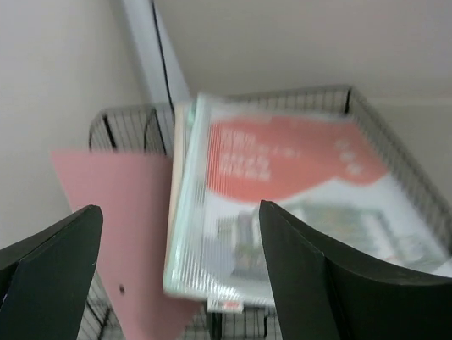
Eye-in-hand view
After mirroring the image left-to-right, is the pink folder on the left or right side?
right
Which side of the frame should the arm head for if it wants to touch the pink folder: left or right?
left
